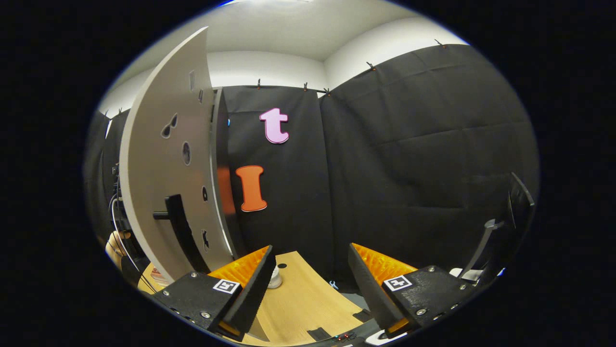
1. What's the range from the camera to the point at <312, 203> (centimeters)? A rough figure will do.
Around 51 cm.
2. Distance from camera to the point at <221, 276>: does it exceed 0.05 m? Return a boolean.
True
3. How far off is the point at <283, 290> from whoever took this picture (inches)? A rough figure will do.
About 10 in from the camera.
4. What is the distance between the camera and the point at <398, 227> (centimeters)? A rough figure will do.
It's roughly 32 cm from the lens.
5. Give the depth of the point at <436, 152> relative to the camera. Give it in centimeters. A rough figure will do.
The camera is 22 cm from the point at <436, 152>.
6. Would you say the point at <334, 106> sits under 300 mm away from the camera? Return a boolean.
False
